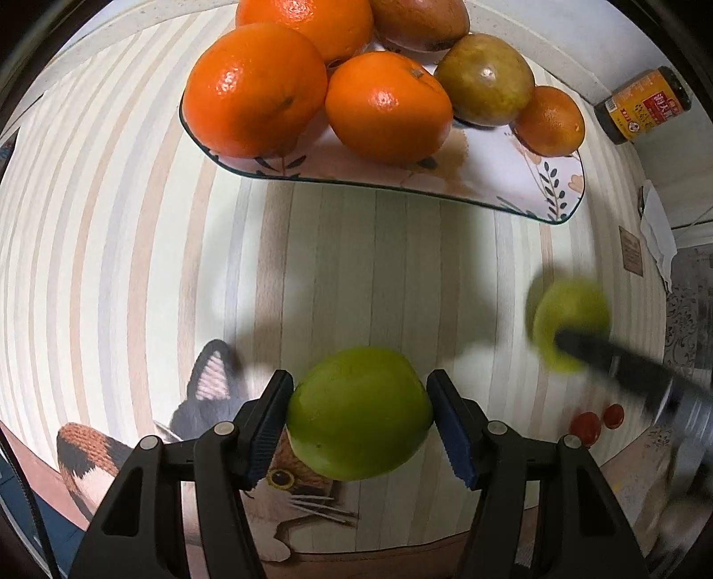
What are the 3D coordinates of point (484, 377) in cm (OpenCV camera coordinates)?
(7.9, 4.7, 15.3)

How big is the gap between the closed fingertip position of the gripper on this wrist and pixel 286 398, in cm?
4.1

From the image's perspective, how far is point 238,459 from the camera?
0.201 ft

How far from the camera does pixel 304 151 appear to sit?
0.421 feet

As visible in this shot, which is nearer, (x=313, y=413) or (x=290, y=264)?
(x=313, y=413)

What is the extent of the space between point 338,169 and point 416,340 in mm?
98

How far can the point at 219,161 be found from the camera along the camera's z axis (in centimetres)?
10.3

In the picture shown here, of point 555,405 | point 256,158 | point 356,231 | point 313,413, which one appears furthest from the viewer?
point 555,405

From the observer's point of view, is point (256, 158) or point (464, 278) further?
point (464, 278)

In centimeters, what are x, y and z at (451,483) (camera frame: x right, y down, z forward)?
(6.4, 12.3, 14.9)

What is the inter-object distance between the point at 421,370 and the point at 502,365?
0.06 meters

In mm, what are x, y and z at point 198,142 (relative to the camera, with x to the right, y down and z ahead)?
(-78, -79, 101)

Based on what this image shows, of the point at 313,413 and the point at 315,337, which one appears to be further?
the point at 315,337

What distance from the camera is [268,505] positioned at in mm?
129

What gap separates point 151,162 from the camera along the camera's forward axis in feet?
0.40

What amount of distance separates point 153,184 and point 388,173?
14.2 centimetres

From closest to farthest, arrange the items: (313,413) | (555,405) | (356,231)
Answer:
(313,413) < (356,231) < (555,405)

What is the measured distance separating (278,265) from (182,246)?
58 millimetres

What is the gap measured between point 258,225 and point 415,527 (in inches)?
8.80

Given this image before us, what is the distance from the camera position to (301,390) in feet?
0.31

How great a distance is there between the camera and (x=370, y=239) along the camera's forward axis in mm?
143

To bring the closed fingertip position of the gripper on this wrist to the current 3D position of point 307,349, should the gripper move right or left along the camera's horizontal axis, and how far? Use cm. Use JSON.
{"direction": "left", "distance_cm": 2.5}

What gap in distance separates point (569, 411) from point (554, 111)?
232 mm

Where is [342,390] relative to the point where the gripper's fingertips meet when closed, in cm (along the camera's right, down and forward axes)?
(-0.5, -0.5, -4.1)

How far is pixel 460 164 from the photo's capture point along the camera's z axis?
145 mm

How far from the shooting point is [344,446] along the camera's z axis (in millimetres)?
83

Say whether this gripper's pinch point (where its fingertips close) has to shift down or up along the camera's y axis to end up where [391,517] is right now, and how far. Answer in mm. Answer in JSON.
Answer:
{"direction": "down", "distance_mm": 110}
